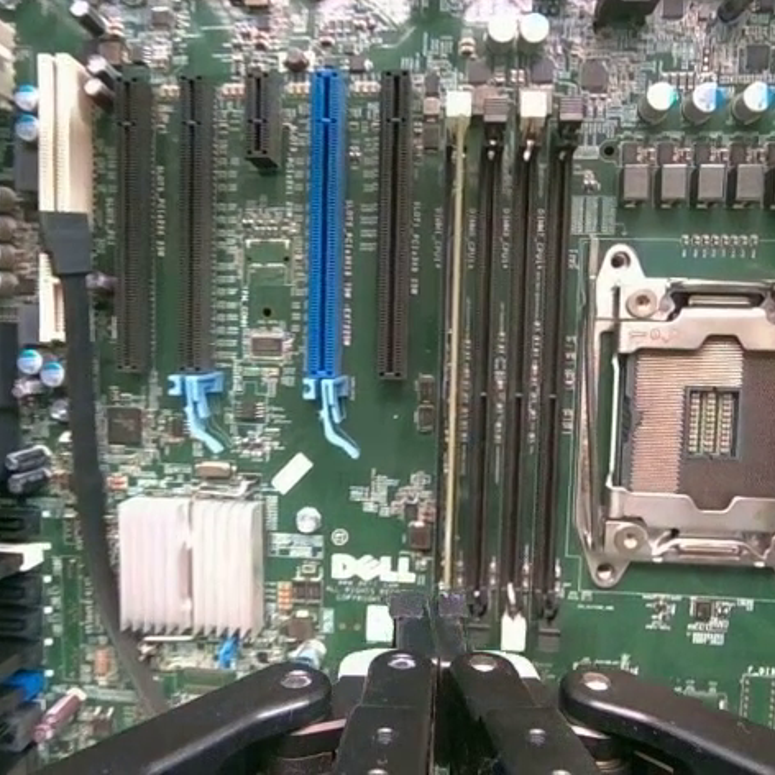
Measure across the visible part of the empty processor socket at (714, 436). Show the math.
Actual span ≈ 8.4 cm
Edges: (710, 564), (719, 280)
Span in the image = √((719 − 710)² + (564 − 280)²) = 284 px
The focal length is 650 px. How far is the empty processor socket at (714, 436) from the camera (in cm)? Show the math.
Distance from the camera = focal length × actual span ÷ span in the image = 650 × 8.4 ÷ 284 = 19.2 cm
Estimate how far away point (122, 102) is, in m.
0.195
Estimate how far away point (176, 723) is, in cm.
8.7
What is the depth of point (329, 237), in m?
0.191
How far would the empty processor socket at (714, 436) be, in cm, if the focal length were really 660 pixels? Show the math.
Distance from the camera = focal length × actual span ÷ span in the image = 660 × 8.4 ÷ 284 = 19.5 cm
